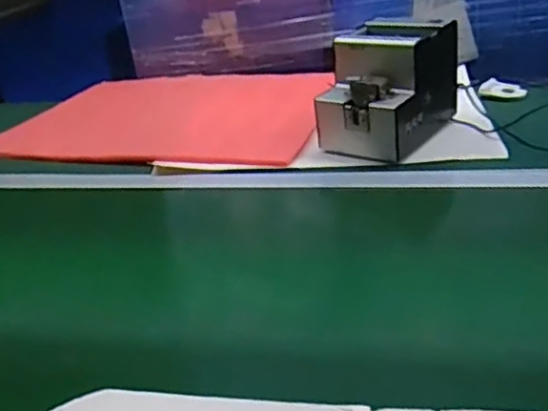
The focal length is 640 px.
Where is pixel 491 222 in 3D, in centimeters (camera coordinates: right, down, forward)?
(40.5, 3.2, 119.0)

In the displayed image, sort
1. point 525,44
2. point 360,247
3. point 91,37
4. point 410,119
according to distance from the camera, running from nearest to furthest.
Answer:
1. point 410,119
2. point 525,44
3. point 360,247
4. point 91,37

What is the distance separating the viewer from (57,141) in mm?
1069

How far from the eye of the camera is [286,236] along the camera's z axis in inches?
52.46

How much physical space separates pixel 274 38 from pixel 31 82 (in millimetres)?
1329

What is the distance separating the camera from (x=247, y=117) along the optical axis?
1.119m

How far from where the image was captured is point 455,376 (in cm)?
122.9

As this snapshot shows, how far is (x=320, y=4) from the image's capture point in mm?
1170

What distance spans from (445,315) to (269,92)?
21.48 inches

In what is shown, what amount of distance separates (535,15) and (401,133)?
0.477 m

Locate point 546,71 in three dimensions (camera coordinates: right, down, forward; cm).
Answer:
(49.5, -24.2, 116.4)

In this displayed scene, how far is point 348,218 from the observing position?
127.8 centimetres

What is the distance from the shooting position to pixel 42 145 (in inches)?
41.14

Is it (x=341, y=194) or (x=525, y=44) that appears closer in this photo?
(x=525, y=44)

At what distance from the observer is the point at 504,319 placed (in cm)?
119.9

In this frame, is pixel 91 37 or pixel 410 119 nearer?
pixel 410 119

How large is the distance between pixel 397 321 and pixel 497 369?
20.3 cm

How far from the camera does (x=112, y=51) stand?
2.270m

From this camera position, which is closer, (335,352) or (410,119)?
(410,119)

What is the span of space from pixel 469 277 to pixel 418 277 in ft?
0.309

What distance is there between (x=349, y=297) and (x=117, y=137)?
55.7 centimetres

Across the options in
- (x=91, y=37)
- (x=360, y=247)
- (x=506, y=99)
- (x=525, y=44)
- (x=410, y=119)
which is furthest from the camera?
(x=91, y=37)

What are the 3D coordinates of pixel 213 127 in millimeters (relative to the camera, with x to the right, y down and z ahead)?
(-106, -135, 1101)
